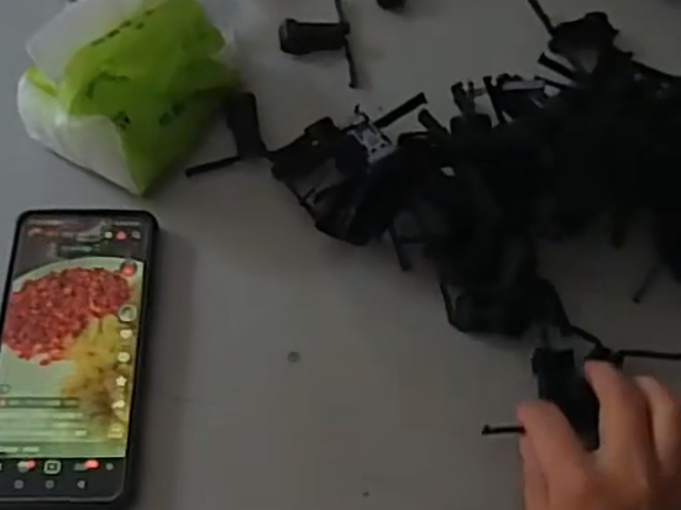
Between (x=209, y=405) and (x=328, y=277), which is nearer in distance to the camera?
(x=209, y=405)

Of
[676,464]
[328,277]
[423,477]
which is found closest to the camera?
[676,464]

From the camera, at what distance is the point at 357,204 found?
16.86 inches

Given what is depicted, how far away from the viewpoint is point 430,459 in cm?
39.2

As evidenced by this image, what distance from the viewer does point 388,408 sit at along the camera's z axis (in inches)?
15.98

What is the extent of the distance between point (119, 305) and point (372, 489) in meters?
0.169

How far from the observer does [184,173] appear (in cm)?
46.8

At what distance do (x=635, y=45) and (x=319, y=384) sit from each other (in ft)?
1.127

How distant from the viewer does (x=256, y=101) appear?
1.633 feet

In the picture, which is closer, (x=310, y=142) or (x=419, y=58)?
(x=310, y=142)

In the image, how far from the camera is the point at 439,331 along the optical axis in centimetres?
43.3

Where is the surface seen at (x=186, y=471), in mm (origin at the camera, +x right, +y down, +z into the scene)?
(-80, 111, 381)

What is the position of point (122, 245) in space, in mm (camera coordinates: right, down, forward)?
(-125, -6, 426)

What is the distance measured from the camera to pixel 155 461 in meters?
0.381

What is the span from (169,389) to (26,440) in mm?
75

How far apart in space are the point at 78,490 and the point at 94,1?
0.259 meters

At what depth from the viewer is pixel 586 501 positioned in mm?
336

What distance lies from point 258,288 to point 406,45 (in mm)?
223

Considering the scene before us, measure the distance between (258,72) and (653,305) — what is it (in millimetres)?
293

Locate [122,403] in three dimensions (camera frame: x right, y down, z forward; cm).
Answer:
(-11.3, 7.7, 38.3)

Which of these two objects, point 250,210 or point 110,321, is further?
point 250,210

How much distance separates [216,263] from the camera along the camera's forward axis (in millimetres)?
434

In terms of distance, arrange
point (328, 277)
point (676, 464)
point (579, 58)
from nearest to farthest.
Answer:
1. point (676, 464)
2. point (328, 277)
3. point (579, 58)
